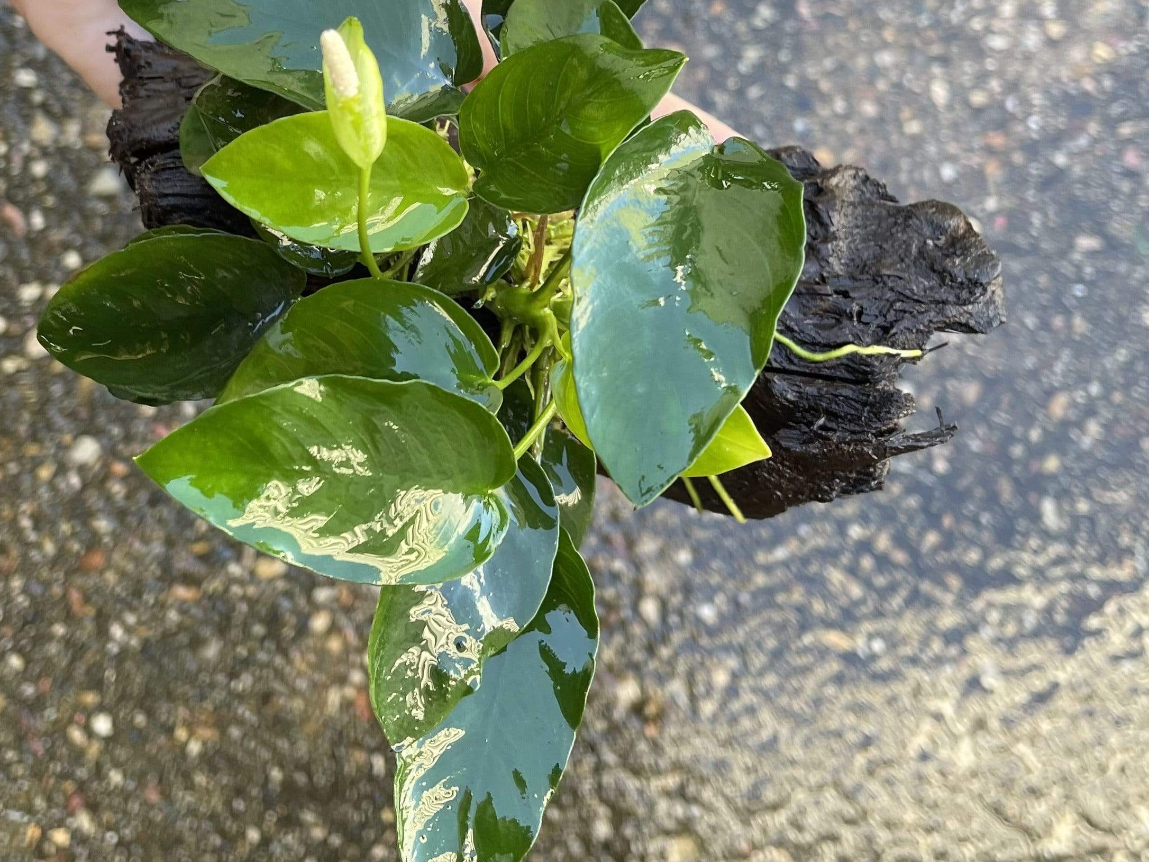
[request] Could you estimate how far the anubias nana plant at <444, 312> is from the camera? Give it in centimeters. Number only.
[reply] 30.9
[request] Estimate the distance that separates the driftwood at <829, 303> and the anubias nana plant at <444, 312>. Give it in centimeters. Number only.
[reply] 11.4
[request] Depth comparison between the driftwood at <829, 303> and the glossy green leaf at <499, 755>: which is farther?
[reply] driftwood
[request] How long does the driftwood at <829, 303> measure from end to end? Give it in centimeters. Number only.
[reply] 21.1
